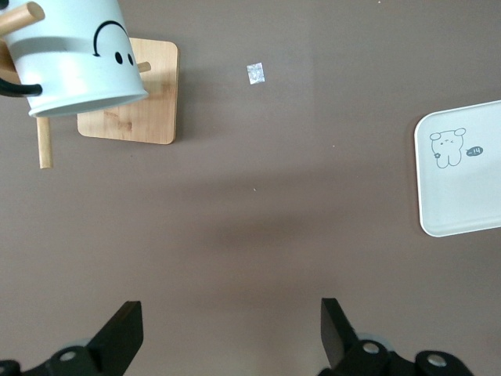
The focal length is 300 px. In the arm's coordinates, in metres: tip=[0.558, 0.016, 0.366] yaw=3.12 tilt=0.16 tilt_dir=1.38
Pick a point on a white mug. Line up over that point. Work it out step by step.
White mug: pixel (73, 59)
Where the gripper would land: (252, 175)
Offset right in the picture: about -0.117 m
Offset up in the picture: about 0.143 m
Picture right, in the arm's axes = (cos(yaw), sin(yaw)) = (cos(3.12), sin(3.12)) = (-1.000, 0.022)
Picture up, in the arm's axes = (-sin(yaw), cos(yaw)) = (-0.022, -1.000)
Move = offset right * picture right + offset up * picture up = -0.117 * (-1.000, 0.022) + 0.143 * (-0.022, -1.000) = (0.114, -0.146) m
Goal = tip + move = (0.558, 0.016) + (0.114, -0.146) = (0.672, -0.130) m
Distance to move = sqrt(0.114^2 + (-0.146)^2) = 0.185 m
Lined up before moving (within 0.02 m)? 0.185 >= 0.02, so no
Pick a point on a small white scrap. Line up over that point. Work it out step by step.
Small white scrap: pixel (256, 74)
Where the gripper would land: (252, 175)
Offset right in the picture: about 0.009 m
Offset up in the picture: about 0.163 m
Picture right, in the arm's axes = (cos(yaw), sin(yaw)) = (cos(3.12), sin(3.12)) = (-1.000, 0.022)
Picture up, in the arm's axes = (-sin(yaw), cos(yaw)) = (-0.022, -1.000)
Move = offset right * picture right + offset up * picture up = 0.009 * (-1.000, 0.022) + 0.163 * (-0.022, -1.000) = (-0.013, -0.163) m
Goal = tip + move = (0.558, 0.016) + (-0.013, -0.163) = (0.545, -0.147) m
Distance to move = sqrt((-0.013)^2 + (-0.163)^2) = 0.164 m
Lined up before moving (within 0.02 m)? 0.164 >= 0.02, so no
